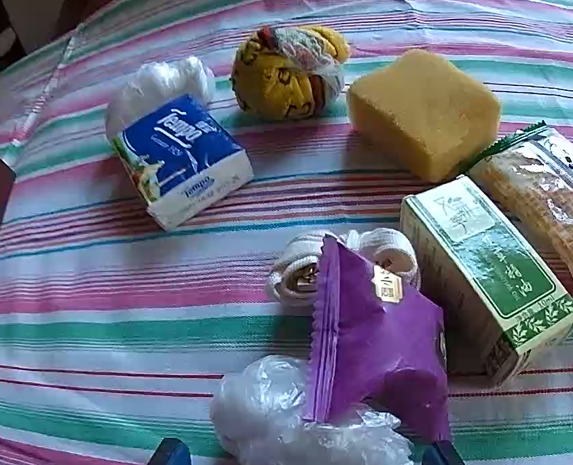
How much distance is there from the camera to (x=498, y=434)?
0.12m

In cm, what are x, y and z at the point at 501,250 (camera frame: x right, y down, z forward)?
(7.2, 0.3, 12.8)

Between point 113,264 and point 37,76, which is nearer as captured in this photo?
point 113,264

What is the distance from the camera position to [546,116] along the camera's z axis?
20.5 cm

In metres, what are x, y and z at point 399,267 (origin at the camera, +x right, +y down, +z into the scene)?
(0.036, 0.010, 0.129)

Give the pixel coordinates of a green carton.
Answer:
(490,280)

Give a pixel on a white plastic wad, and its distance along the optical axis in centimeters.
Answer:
(170, 84), 23.4 centimeters

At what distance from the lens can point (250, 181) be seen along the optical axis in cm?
21.3

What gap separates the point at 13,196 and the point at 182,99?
15.4 centimetres

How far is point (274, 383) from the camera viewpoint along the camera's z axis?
0.381 ft

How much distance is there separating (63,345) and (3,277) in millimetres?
85

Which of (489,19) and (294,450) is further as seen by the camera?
(489,19)

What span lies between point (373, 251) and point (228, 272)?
0.241 ft

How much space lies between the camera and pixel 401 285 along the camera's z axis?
11.9 cm

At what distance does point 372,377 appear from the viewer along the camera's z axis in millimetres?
102

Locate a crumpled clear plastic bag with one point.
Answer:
(313, 449)

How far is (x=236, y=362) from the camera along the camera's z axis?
0.15m

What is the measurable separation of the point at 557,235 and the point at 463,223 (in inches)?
1.57

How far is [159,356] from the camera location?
164mm

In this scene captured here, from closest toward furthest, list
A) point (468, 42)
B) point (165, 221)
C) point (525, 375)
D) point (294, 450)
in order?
point (294, 450) < point (525, 375) < point (165, 221) < point (468, 42)
